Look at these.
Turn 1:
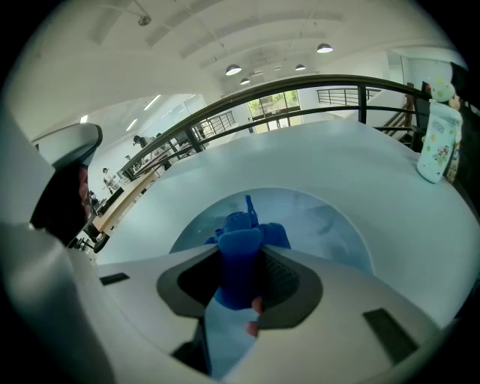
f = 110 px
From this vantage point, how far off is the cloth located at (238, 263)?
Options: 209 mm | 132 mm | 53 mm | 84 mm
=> 84 mm
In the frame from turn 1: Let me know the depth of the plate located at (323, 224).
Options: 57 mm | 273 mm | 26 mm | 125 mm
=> 125 mm
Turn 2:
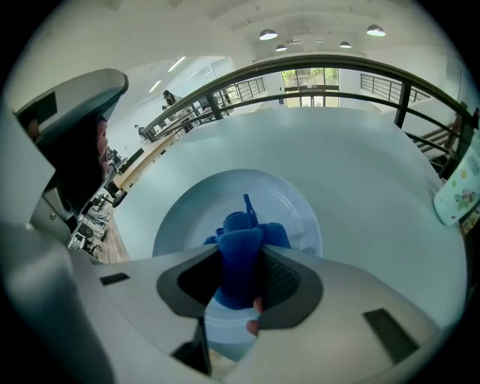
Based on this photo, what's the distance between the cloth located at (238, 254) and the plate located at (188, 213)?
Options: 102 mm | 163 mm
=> 163 mm
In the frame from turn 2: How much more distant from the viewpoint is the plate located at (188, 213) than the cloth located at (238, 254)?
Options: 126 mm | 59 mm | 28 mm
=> 126 mm
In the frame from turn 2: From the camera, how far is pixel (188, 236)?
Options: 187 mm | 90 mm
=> 187 mm
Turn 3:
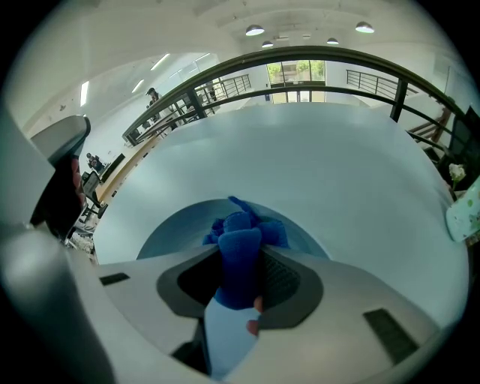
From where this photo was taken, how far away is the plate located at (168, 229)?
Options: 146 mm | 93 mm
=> 146 mm
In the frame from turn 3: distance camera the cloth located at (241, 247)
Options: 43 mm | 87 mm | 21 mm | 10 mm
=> 87 mm
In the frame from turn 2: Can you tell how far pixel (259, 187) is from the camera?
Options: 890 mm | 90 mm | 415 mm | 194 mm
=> 194 mm
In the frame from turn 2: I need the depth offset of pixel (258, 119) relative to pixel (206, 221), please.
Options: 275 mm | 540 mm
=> 275 mm
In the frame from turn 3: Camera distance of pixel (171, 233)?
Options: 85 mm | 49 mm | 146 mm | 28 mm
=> 146 mm
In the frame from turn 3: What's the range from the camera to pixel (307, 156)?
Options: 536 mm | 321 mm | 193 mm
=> 193 mm
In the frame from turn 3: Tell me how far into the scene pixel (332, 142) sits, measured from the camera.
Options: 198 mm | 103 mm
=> 198 mm
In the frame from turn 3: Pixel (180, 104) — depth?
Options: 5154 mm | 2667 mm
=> 2667 mm
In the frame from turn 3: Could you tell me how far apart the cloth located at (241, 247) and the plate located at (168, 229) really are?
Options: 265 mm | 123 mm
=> 123 mm
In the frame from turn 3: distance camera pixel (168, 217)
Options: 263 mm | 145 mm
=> 145 mm
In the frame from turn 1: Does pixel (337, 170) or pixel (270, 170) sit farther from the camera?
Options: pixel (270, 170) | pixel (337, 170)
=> pixel (270, 170)
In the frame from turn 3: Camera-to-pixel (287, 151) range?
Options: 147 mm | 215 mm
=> 215 mm
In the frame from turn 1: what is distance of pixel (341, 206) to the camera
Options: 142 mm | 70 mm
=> 142 mm
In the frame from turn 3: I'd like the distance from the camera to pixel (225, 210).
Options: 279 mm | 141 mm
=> 141 mm
